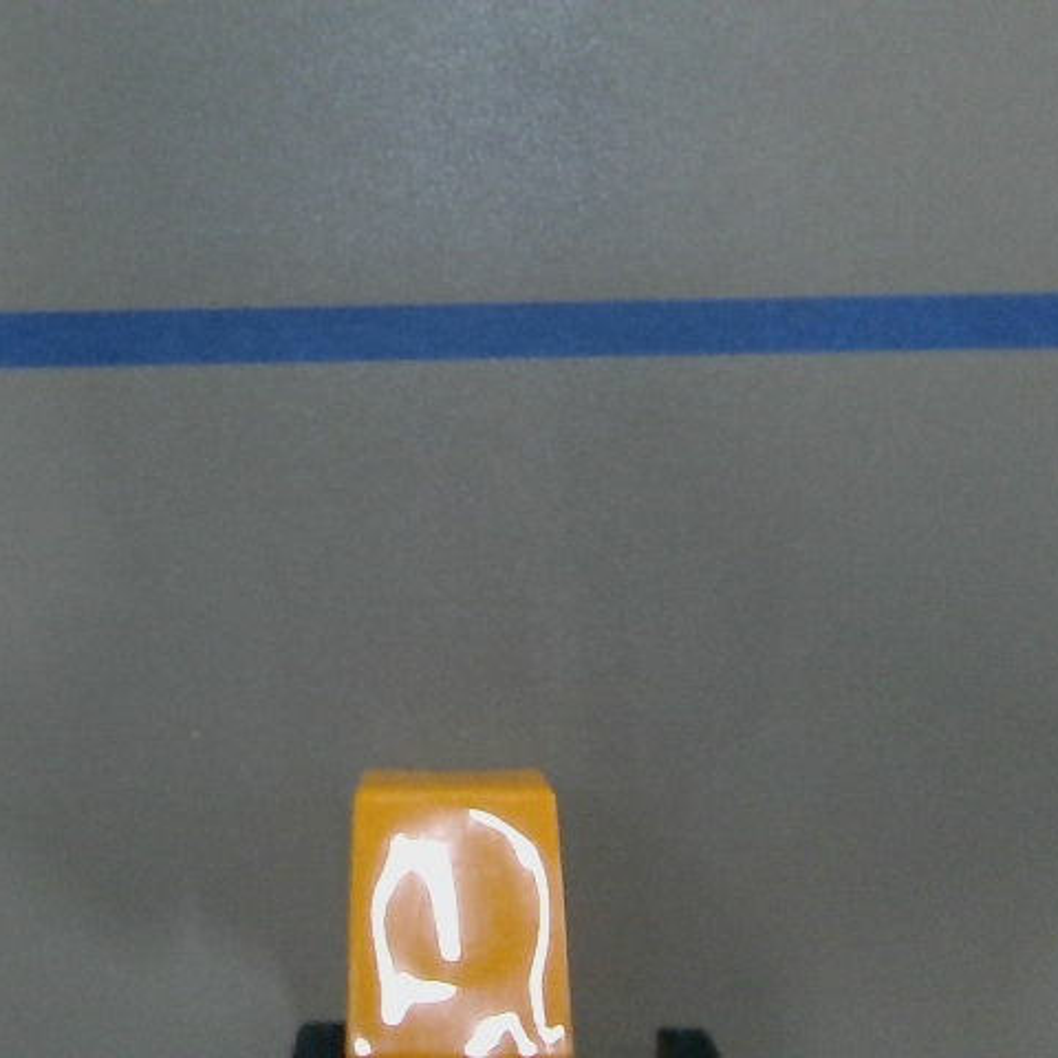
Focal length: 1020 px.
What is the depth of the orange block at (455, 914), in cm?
14.0
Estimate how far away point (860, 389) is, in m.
0.179
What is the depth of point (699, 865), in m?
0.174
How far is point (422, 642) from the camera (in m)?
0.177
